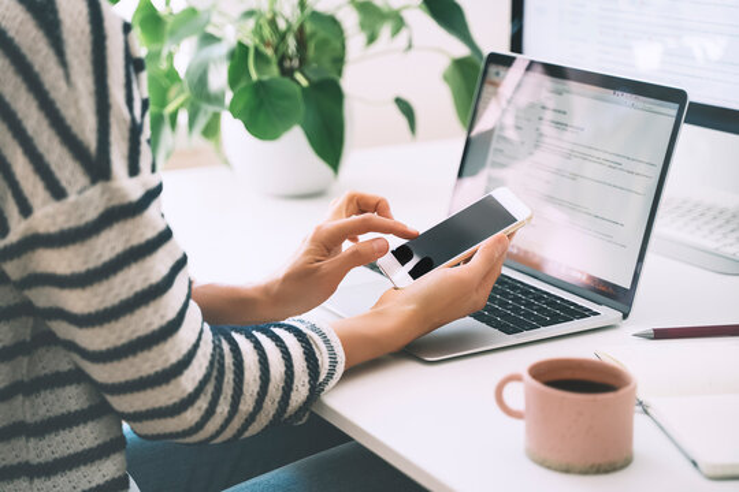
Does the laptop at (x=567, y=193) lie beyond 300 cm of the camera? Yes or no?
No
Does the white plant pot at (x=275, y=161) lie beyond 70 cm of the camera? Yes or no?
Yes
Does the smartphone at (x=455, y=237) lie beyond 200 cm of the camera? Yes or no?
No
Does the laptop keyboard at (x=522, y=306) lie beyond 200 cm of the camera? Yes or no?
No
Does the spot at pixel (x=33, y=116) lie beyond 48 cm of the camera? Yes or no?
Yes
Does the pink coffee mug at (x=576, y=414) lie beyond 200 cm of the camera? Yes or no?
No
